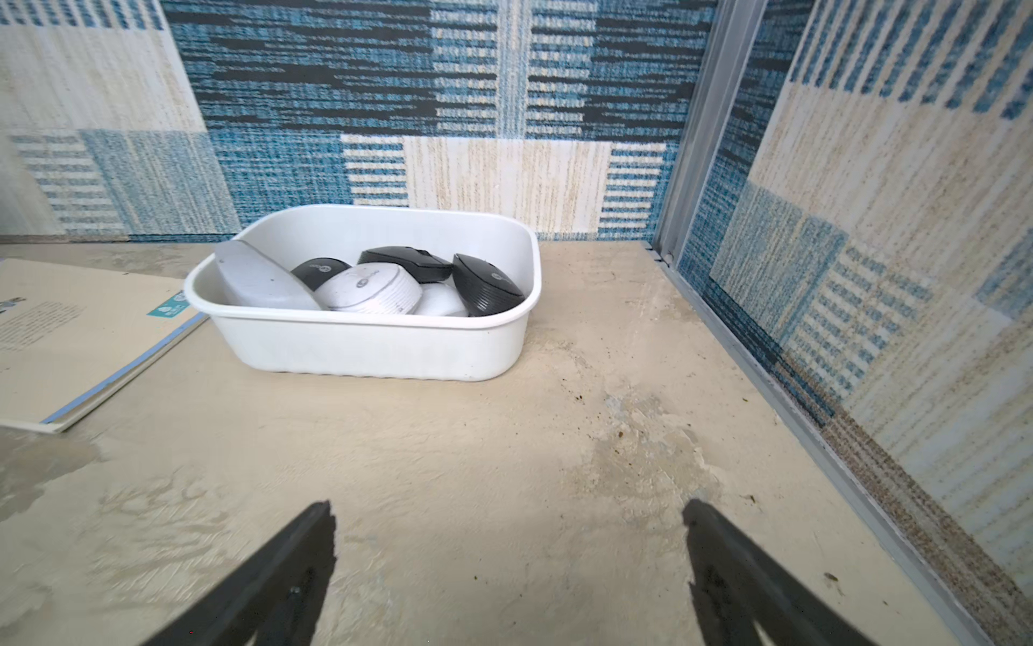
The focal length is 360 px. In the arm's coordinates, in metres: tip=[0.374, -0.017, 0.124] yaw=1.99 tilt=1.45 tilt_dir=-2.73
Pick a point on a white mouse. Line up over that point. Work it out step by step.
White mouse: pixel (368, 290)
Spot straight below the gripper: below the picture
Offset right in the picture ~ -0.102 m
Offset up in the picture ~ 0.176 m
Picture right, in the arm's axes = (cos(yaw), sin(yaw)) = (cos(1.99), sin(1.99)) = (-0.407, 0.913)
Picture up, in the arm's axes = (-sin(yaw), cos(yaw)) = (-0.913, -0.407)
Move = offset right * picture right + offset up * picture up = -0.102 * (-0.407, 0.913) + 0.176 * (-0.913, -0.407) = (-0.119, -0.165) m
Goal = tip + move = (0.374, -0.017) + (-0.119, -0.165) = (0.255, -0.182) m
Distance to move = sqrt((-0.119)**2 + (-0.165)**2) = 0.203 m
Lined up to begin with (within 0.02 m)? 0.203 >= 0.02, so no
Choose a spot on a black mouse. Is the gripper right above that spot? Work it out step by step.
Black mouse: pixel (487, 286)
Spot straight below the gripper: below the picture
Offset right in the picture ~ -0.019 m
Offset up in the picture ~ 0.211 m
Picture right, in the arm's axes = (cos(yaw), sin(yaw)) = (cos(1.99), sin(1.99)) = (-0.407, 0.913)
Picture up, in the arm's axes = (-sin(yaw), cos(yaw)) = (-0.913, -0.407)
Move = offset right * picture right + offset up * picture up = -0.019 * (-0.407, 0.913) + 0.211 * (-0.913, -0.407) = (-0.185, -0.103) m
Goal = tip + move = (0.374, -0.017) + (-0.185, -0.103) = (0.189, -0.120) m
Distance to move = sqrt((-0.185)**2 + (-0.103)**2) = 0.212 m
Lined up (within 0.02 m)? 0.212 >= 0.02, so no
